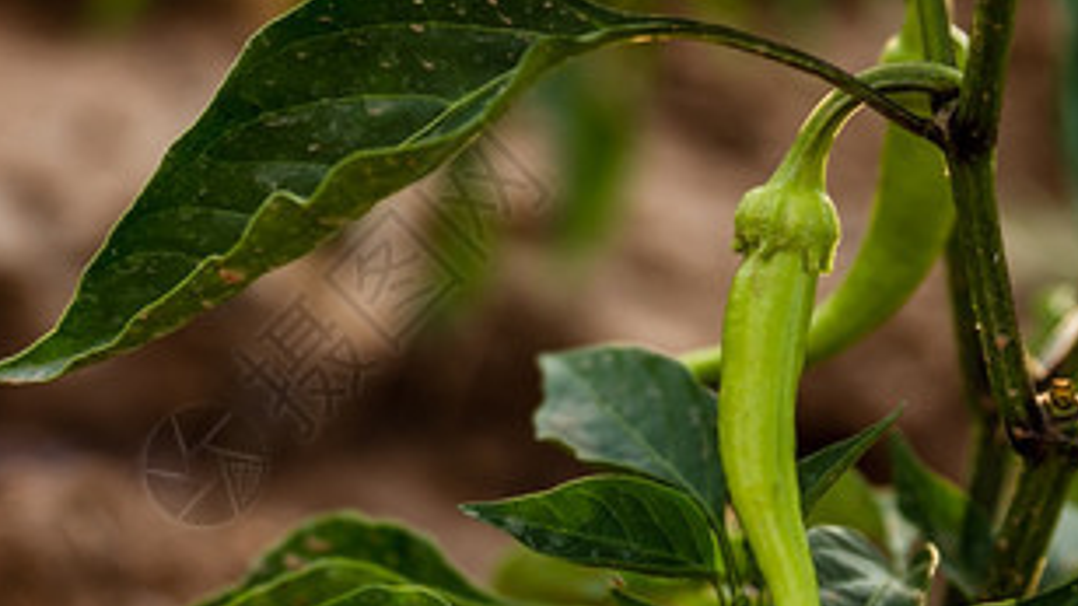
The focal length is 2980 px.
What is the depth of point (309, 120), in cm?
57.9
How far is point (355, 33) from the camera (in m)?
0.58
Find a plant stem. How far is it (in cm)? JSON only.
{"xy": [799, 64], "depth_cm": 59.3}
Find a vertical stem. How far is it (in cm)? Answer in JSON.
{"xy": [992, 295], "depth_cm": 58.6}
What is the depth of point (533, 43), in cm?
58.3
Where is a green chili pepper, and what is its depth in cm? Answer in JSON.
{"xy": [775, 366], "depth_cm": 58.0}
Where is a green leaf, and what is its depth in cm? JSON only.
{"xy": [323, 134], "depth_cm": 57.8}
